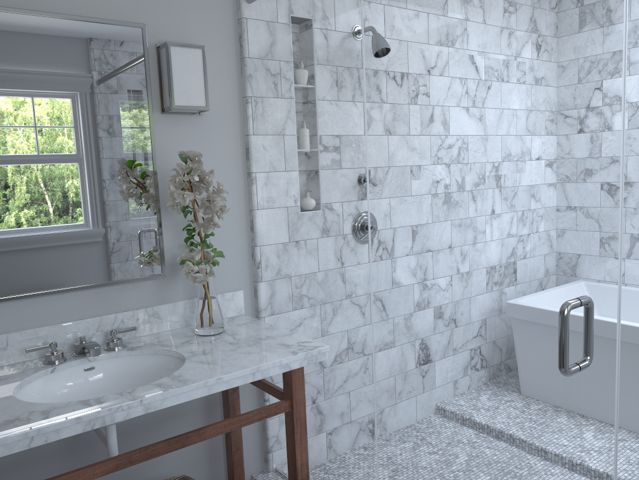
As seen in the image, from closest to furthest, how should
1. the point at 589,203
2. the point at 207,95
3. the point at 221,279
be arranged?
1. the point at 207,95
2. the point at 221,279
3. the point at 589,203

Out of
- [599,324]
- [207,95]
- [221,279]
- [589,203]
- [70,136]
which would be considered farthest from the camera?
[589,203]

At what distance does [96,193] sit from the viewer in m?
2.04

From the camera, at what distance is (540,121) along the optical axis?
5.39 meters

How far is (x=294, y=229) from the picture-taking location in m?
5.00

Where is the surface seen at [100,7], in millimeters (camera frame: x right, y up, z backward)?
(-803, 851, -2026)

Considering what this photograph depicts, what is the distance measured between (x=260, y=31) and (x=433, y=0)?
71.0 inches

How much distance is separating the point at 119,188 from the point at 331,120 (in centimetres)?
342

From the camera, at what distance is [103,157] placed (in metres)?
2.05

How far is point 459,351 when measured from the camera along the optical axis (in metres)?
4.39

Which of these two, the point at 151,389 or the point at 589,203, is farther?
the point at 589,203

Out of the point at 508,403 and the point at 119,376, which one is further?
the point at 508,403

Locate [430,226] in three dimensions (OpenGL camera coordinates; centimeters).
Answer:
(95, 12, -474)

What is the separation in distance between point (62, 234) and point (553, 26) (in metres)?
5.44

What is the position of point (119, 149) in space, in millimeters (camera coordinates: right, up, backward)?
(-751, 341, -2078)

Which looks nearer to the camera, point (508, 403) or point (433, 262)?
point (508, 403)

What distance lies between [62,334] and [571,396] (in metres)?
3.39

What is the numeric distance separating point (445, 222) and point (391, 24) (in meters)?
2.14

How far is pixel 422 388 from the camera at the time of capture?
424cm

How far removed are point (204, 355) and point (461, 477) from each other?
229 cm

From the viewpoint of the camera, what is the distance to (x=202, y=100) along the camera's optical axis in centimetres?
220

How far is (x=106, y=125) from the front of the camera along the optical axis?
204cm

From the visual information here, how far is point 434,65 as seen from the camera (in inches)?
211
